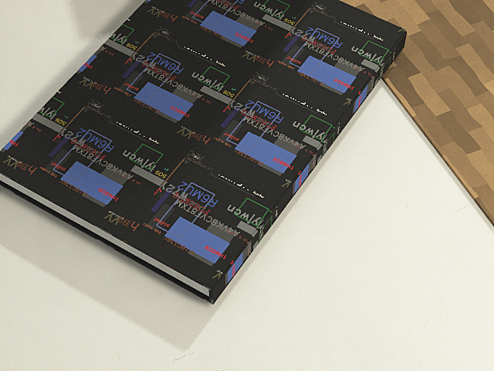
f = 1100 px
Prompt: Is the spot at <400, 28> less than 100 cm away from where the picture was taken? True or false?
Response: True

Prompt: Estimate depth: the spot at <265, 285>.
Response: It's 48.5 cm away.

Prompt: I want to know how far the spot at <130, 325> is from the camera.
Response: Maybe 47.3 cm.

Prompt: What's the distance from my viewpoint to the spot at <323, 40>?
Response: Roughly 55.3 cm from the viewpoint.

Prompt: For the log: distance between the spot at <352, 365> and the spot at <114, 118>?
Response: approx 16.2 cm

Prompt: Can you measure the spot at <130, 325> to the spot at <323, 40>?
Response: Around 17.8 cm.

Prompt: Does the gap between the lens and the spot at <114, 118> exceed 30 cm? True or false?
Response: True

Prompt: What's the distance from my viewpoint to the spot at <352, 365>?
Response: It's roughly 46.3 cm from the lens.

